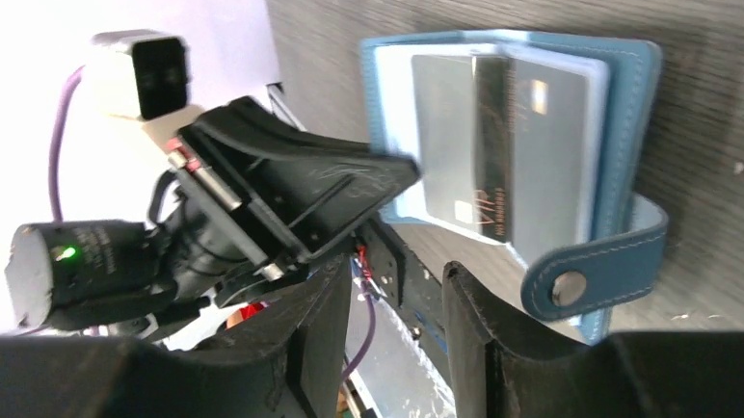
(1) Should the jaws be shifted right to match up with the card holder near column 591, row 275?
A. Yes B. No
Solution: A
